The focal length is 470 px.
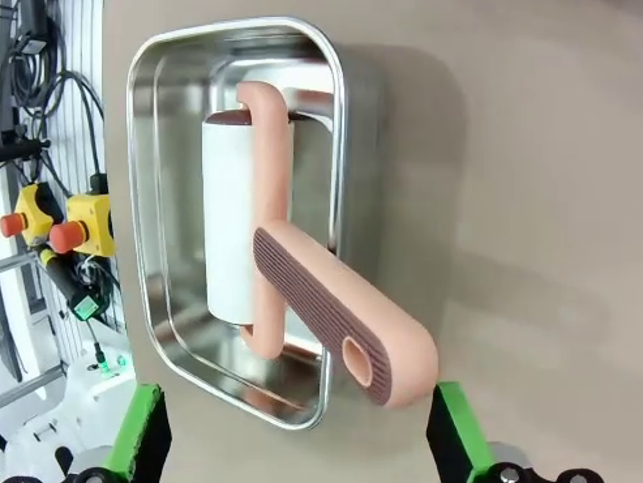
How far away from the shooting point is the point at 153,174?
245 mm

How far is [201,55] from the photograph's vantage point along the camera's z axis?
0.23m

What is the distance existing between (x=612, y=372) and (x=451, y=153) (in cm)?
12.1

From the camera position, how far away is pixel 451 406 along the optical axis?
0.388 feet

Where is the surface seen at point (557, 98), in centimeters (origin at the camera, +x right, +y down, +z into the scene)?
(9.3, -5.8, 16.7)

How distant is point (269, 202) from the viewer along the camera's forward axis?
19.6 cm

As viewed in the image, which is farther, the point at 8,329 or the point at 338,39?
the point at 8,329

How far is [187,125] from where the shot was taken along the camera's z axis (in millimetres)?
255

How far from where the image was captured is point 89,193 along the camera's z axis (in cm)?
57.4

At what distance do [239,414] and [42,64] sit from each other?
627 millimetres

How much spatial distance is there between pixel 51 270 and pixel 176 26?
563 millimetres

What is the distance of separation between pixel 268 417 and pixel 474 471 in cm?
14.7

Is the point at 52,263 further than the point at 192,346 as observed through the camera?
Yes

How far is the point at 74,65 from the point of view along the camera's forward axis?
589mm

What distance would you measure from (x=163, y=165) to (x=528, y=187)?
0.607ft

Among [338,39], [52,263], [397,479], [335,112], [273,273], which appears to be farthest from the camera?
[52,263]

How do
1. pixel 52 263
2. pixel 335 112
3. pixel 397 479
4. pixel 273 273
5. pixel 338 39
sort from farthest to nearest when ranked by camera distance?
pixel 52 263 > pixel 397 479 > pixel 338 39 > pixel 273 273 > pixel 335 112

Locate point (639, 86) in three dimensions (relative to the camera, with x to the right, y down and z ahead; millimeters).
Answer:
(122, -61, 147)

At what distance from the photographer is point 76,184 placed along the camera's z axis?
0.66 m

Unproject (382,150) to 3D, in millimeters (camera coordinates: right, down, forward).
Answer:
(28, -42, 215)

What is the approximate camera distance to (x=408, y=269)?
0.735ft

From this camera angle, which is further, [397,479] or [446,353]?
[397,479]

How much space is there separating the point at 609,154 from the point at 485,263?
0.07 m
